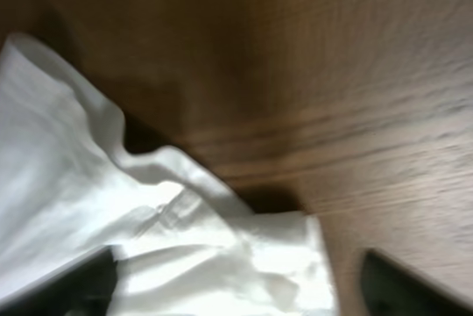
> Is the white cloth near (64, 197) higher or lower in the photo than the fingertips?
The white cloth near (64, 197) is higher in the photo.
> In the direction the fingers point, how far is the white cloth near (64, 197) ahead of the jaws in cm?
Estimated 5.4 cm.
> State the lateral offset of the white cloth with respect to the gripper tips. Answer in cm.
My estimate is 9.2 cm to the left.
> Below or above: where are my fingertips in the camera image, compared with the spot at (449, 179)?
In the camera image, the fingertips are below the spot at (449, 179).
